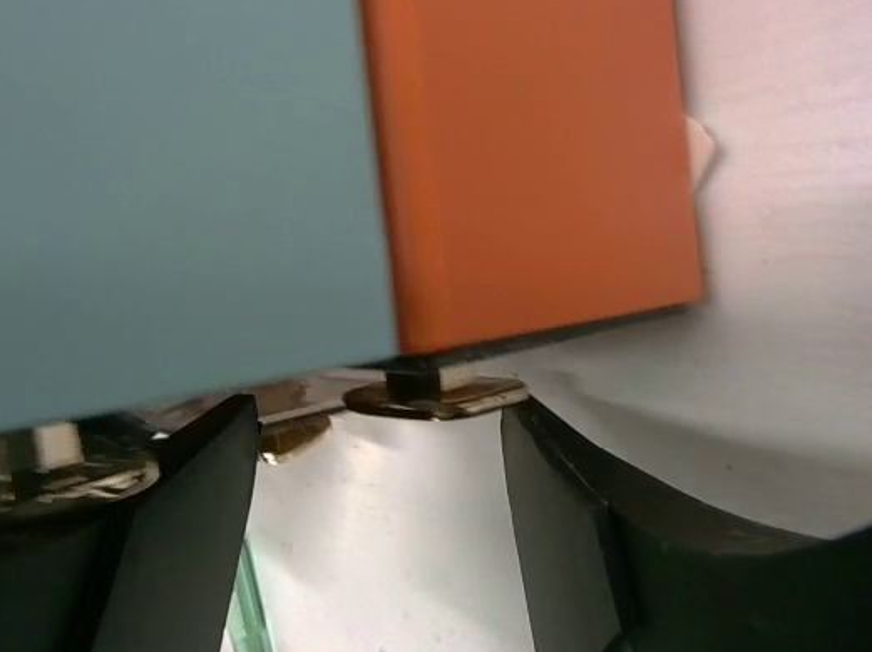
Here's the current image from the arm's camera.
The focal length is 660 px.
> How far ahead along the tool axis is the green tube from the TCP? Use a full sentence.
Only counting the approach direction, the green tube is forward of the fingertip plane by 0.006 meters.
> lateral offset of the green tube from the gripper fingers? Use a full sentence.
Seen from the wrist camera, the green tube is offset from the fingertips by 0.068 meters left.
